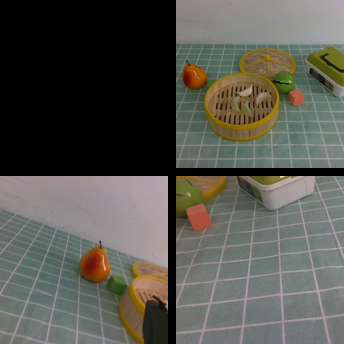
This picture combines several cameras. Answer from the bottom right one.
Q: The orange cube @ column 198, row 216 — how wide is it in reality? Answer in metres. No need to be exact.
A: 0.04 metres
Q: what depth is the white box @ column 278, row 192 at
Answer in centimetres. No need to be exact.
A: 42 centimetres
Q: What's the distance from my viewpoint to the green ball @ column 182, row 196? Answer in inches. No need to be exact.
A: 17 inches
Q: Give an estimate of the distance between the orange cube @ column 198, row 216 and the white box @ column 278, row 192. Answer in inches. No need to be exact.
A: 6 inches
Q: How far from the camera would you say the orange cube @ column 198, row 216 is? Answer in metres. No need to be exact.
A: 0.41 metres
